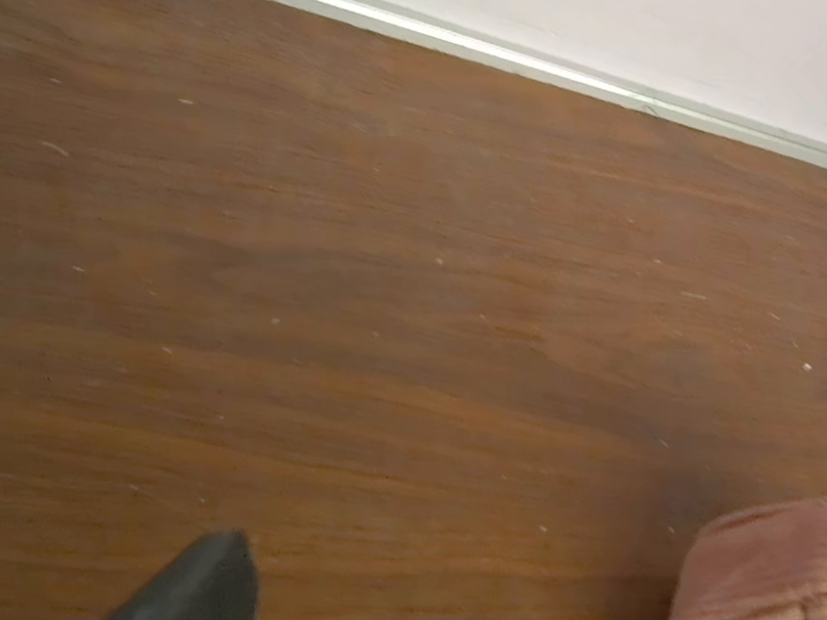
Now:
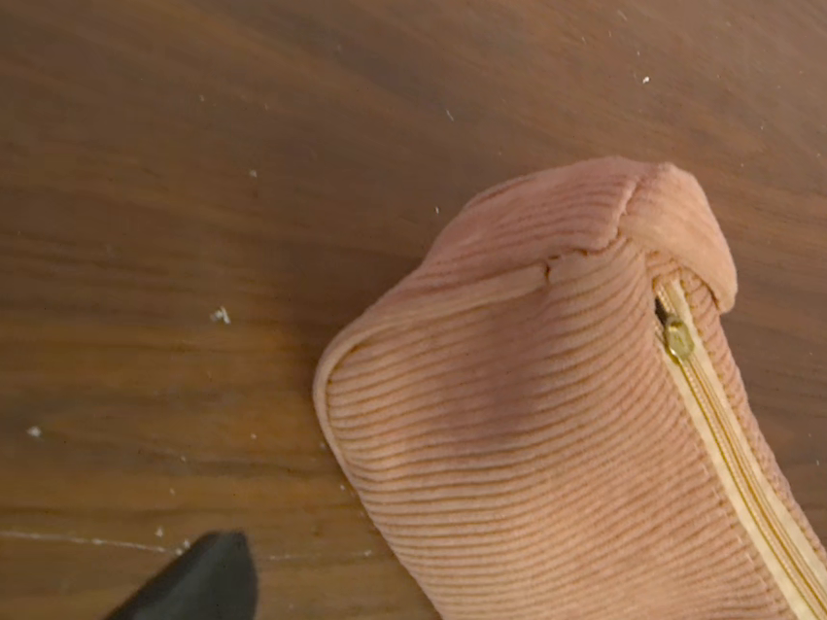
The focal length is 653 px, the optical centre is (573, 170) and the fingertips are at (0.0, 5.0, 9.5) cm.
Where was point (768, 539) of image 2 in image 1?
out of view
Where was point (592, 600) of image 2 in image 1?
out of view
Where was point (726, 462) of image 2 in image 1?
out of view
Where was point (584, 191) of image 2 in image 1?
[816, 542]
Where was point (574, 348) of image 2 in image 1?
out of view
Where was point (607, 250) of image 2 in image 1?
out of view
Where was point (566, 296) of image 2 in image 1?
out of view
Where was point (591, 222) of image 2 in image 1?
out of view
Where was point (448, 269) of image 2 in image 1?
[721, 608]
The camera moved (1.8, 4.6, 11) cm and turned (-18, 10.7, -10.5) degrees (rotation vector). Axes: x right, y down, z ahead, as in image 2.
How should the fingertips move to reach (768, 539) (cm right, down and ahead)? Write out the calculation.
Same point in image 1: out of view, so can't triangulate
Estimated depth ~ 17.4 cm
Right of the camera ~ 5.2 cm
Down from the camera ~ 9.2 cm
From the fingertips = (right, down, depth) - fingertips = (5.2, 9.2, 17.4) - (0.0, 5.0, 9.5) = (5.2, 4.2, 7.9) cm
Between the fingers? no
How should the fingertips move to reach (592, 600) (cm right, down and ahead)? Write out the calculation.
Same point in image 1: out of view, so can't triangulate
Estimated depth ~ 19.3 cm
Right of the camera ~ 0.6 cm
Down from the camera ~ 11.8 cm
From the fingertips = (right, down, depth) - fingertips = (0.6, 11.8, 19.3) - (0.0, 5.0, 9.5) = (0.6, 6.8, 9.8) cm
Between the fingers? no
